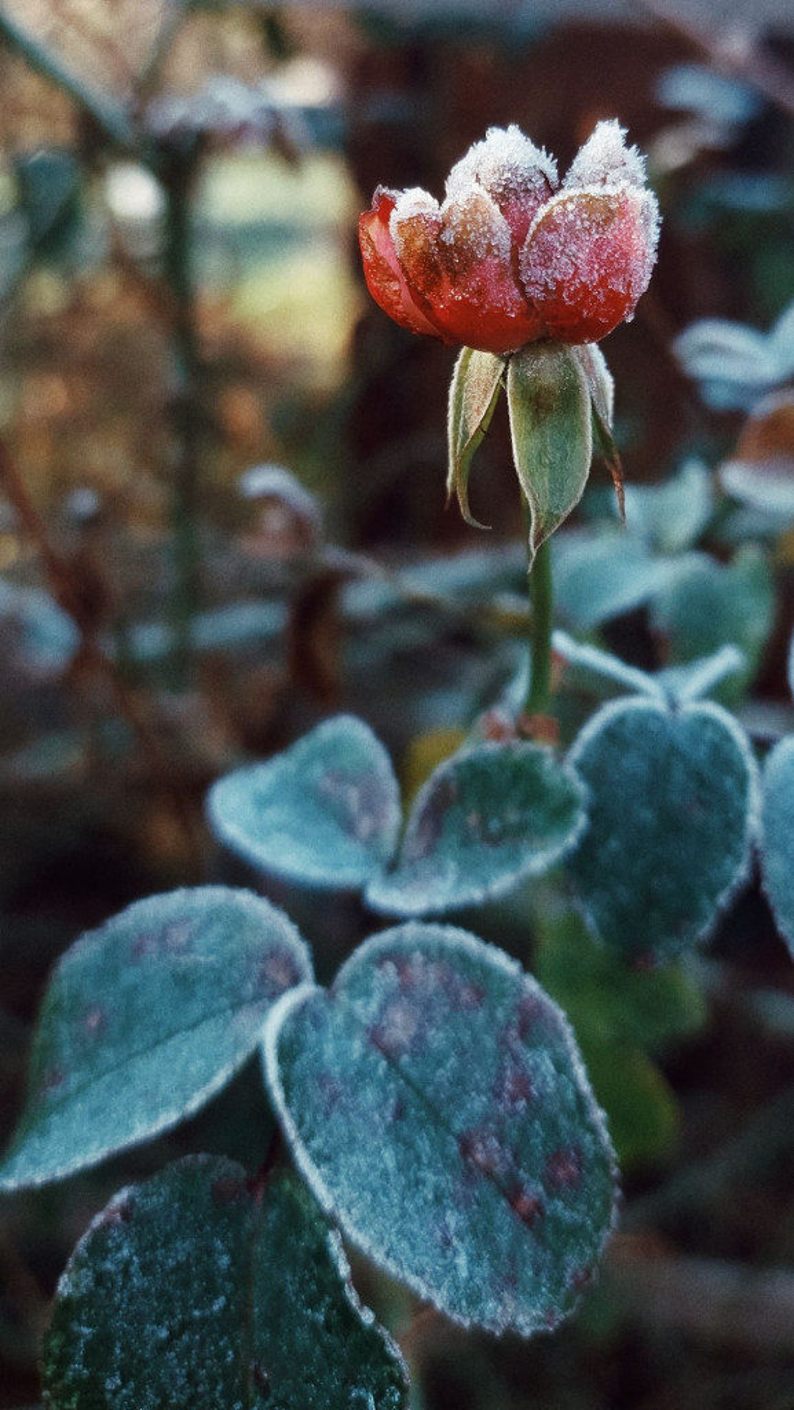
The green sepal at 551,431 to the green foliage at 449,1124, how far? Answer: ~8.3 centimetres
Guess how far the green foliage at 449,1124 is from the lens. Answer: ~20.3 centimetres
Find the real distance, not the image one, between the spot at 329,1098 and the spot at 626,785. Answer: ~6.1 centimetres
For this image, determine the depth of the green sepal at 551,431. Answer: ~20.3 centimetres
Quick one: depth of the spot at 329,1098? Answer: ~20.6 centimetres
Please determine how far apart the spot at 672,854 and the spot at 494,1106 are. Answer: ~4.4 centimetres
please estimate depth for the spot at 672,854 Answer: ~22.8 centimetres
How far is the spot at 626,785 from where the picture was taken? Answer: ~23.4 centimetres
